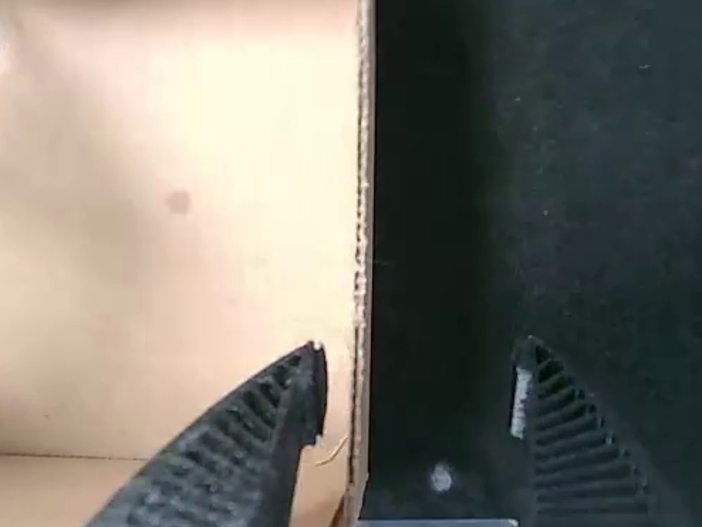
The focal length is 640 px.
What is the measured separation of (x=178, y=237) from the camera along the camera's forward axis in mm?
174

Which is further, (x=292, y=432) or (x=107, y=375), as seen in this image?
(x=107, y=375)

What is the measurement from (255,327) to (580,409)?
3.52 inches

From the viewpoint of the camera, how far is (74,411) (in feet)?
0.569

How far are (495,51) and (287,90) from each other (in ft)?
0.182

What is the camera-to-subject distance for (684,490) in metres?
0.154

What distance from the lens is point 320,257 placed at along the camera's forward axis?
0.556ft

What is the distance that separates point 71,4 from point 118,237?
6.6 centimetres

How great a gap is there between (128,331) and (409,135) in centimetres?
9.1

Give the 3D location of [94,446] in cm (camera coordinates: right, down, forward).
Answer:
(-6.8, 4.8, 17.2)

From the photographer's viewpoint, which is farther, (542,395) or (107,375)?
(107,375)

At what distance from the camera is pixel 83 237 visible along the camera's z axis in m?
0.177

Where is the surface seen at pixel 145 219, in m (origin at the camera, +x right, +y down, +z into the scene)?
(-0.055, -0.012, 0.176)

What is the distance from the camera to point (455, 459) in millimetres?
161

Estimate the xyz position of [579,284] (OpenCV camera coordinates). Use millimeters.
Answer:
(58, 5, 161)

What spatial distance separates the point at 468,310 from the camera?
164mm

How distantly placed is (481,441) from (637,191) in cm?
7.5

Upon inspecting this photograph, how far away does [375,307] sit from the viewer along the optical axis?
0.546ft

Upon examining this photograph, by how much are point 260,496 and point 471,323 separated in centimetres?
8.5

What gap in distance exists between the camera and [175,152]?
17.6cm
